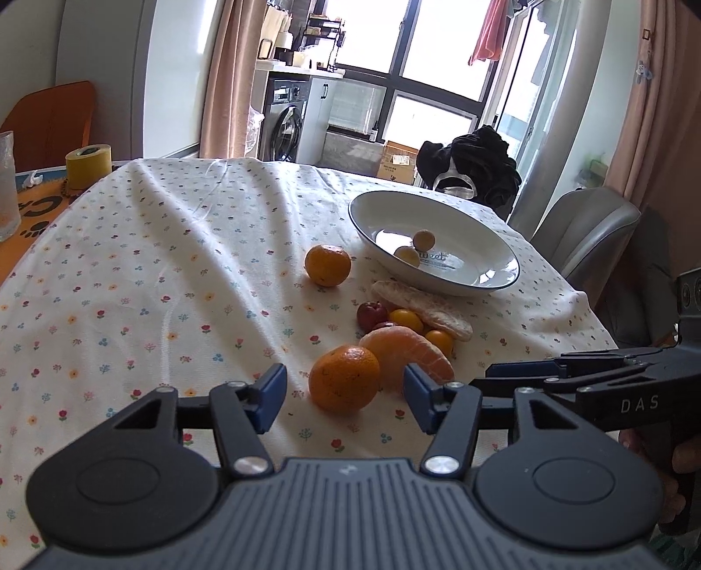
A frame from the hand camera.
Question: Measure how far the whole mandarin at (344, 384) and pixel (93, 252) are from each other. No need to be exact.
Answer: About 11 inches

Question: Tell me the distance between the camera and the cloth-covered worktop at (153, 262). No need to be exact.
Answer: About 10 inches

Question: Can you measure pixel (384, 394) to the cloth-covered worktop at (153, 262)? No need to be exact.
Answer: About 9 inches

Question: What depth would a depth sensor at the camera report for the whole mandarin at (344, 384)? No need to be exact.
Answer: About 7 inches

